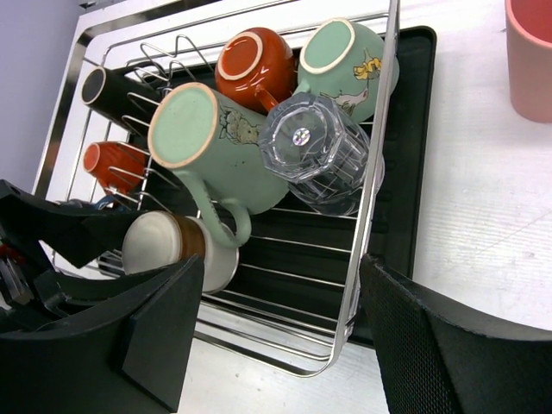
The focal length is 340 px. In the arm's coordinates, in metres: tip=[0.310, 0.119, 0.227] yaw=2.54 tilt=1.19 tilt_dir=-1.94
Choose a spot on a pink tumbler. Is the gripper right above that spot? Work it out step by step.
Pink tumbler: pixel (528, 16)
Spot straight below the gripper: (389, 277)
Offset right in the image ≈ 0.125 m
Offset up in the image ≈ 0.159 m
Image right, in the arm's axes = (cos(yaw), sin(yaw)) = (cos(2.54), sin(2.54)) = (-0.824, 0.566)
Image up, in the arm's axes = (-sin(yaw), cos(yaw)) = (-0.566, -0.824)
Move = offset right × image right + offset up × image up = 0.125 × (-0.824, 0.566) + 0.159 × (-0.566, -0.824) = (-0.193, -0.060) m
New position = tip + move = (0.310, 0.119) + (-0.193, -0.060) = (0.117, 0.059) m
Length of the move = √((-0.193)² + (-0.060)²) = 0.202 m
Lined up (within 0.02 m)? 0.202 ≥ 0.02, so no
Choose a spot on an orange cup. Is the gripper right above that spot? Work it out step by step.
Orange cup: pixel (117, 164)
Spot straight below the gripper: (389, 277)
Offset right in the image ≈ -0.294 m
Offset up in the image ≈ 0.140 m
Image right, in the arm's axes = (cos(yaw), sin(yaw)) = (cos(2.54), sin(2.54)) = (-0.824, 0.566)
Image up, in the arm's axes = (-sin(yaw), cos(yaw)) = (-0.566, -0.824)
Move = offset right × image right + offset up × image up = -0.294 × (-0.824, 0.566) + 0.140 × (-0.566, -0.824) = (0.163, -0.282) m
New position = tip + move = (0.310, 0.119) + (0.163, -0.282) = (0.473, -0.163) m
Length of the move = √(0.163² + (-0.282)²) = 0.326 m
Lined up (within 0.02 m)? 0.326 ≥ 0.02, so no
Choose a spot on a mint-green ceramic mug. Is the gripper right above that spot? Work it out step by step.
Mint-green ceramic mug: pixel (202, 135)
Spot straight below the gripper: (389, 277)
Offset right in the image ≈ -0.089 m
Offset up in the image ≈ 0.096 m
Image right, in the arm's axes = (cos(yaw), sin(yaw)) = (cos(2.54), sin(2.54)) = (-0.824, 0.566)
Image up, in the arm's axes = (-sin(yaw), cos(yaw)) = (-0.566, -0.824)
Move = offset right × image right + offset up × image up = -0.089 × (-0.824, 0.566) + 0.096 × (-0.566, -0.824) = (0.019, -0.129) m
New position = tip + move = (0.310, 0.119) + (0.019, -0.129) = (0.329, -0.010) m
Length of the move = √(0.019² + (-0.129)²) = 0.130 m
Lined up (within 0.02 m)? 0.130 ≥ 0.02, so no
